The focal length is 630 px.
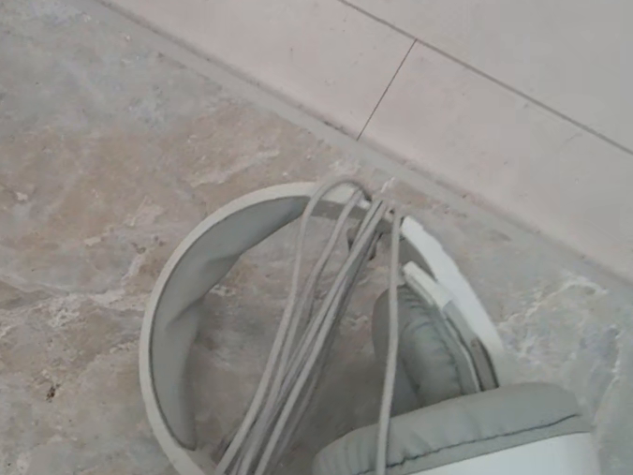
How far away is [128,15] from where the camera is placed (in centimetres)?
53.5

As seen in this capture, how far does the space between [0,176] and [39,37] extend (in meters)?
0.127

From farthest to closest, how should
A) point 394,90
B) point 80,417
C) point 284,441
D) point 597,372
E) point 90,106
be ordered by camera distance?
point 394,90 → point 597,372 → point 90,106 → point 80,417 → point 284,441

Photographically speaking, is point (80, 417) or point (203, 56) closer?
point (80, 417)

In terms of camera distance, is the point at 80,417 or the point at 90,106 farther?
the point at 90,106

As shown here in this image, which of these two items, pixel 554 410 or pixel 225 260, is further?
pixel 225 260

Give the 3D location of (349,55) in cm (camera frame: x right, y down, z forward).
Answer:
(1.7, -12.2, 51.5)

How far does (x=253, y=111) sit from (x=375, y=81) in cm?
9.5

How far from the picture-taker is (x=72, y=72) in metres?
0.456

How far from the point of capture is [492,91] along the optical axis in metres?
0.505

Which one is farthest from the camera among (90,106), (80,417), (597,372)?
(597,372)

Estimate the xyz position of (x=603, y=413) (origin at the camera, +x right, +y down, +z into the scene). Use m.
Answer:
(0.185, 0.115, 0.470)

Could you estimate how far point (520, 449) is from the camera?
0.851 ft

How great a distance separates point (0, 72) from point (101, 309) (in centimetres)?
19.1

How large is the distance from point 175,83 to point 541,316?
311 millimetres

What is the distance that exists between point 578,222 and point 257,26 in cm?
28.6

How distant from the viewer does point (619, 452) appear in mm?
457

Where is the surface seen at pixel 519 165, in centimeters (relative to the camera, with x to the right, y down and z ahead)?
(14.3, -4.4, 53.7)

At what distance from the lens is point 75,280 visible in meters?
0.367

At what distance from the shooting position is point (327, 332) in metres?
0.326

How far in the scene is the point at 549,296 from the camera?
511 mm

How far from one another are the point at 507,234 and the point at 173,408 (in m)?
0.313

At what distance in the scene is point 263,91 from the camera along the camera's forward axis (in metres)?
0.526
